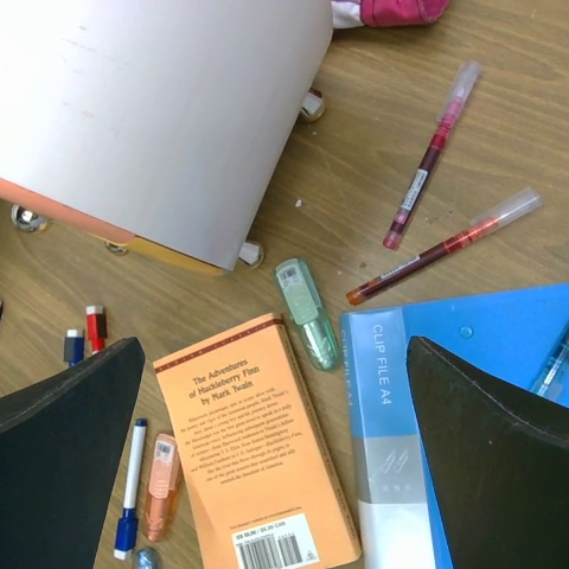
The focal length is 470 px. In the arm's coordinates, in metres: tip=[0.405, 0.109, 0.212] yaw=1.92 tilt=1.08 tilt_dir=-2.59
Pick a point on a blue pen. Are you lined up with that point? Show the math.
Blue pen: at (547, 385)
Spot straight below the gripper: (373, 357)
Gap right in the image ≈ 0.103 m
Gap up in the image ≈ -0.019 m
Image right, in the arm's axes = (cos(yaw), sin(yaw)) = (cos(1.92), sin(1.92)) = (-0.342, 0.940)
Image up, in the arm's axes = (-sin(yaw), cos(yaw)) = (-0.940, -0.342)
Move = gap right × image right + gap up × image up = 0.103 × (-0.342, 0.940) + (-0.019) × (-0.940, -0.342) = (-0.017, 0.103) m
Goal = tip + move = (0.405, 0.109) + (-0.017, 0.103) = (0.388, 0.212) m
Distance to move = √((-0.017)² + 0.103²) = 0.104 m
Lined up (within 0.02 m)? 0.104 ≥ 0.02, so no
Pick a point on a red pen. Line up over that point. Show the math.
Red pen: at (468, 74)
Spot straight below the gripper: (373, 357)
Gap right in the image ≈ 0.074 m
Gap up in the image ≈ 0.194 m
Image right, in the arm's axes = (cos(yaw), sin(yaw)) = (cos(1.92), sin(1.92)) = (-0.342, 0.940)
Image up, in the arm's axes = (-sin(yaw), cos(yaw)) = (-0.940, -0.342)
Move = gap right × image right + gap up × image up = 0.074 × (-0.342, 0.940) + 0.194 × (-0.940, -0.342) = (-0.208, 0.003) m
Goal = tip + move = (0.405, 0.109) + (-0.208, 0.003) = (0.197, 0.112) m
Distance to move = √((-0.208)² + 0.003²) = 0.208 m
Lined up before the move (within 0.02 m)? 0.208 ≥ 0.02, so no
